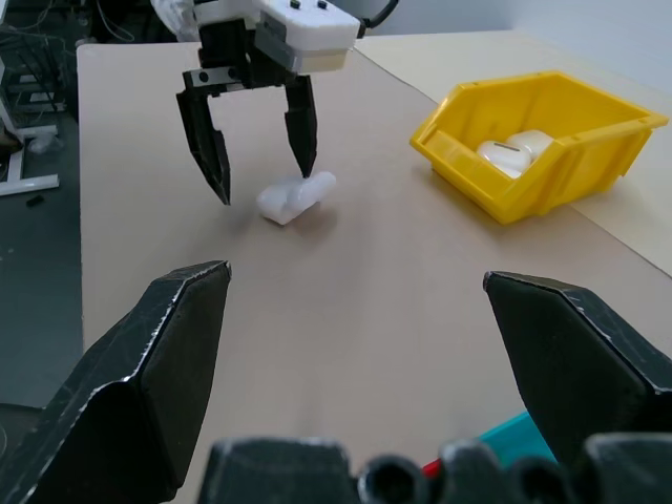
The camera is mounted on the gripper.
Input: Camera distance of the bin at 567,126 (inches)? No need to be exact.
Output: 15
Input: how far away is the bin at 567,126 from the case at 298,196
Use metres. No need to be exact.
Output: 0.28
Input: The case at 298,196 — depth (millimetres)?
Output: 291
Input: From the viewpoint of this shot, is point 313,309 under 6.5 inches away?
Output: No
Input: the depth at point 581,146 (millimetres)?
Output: 288
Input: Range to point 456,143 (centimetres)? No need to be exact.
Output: 33
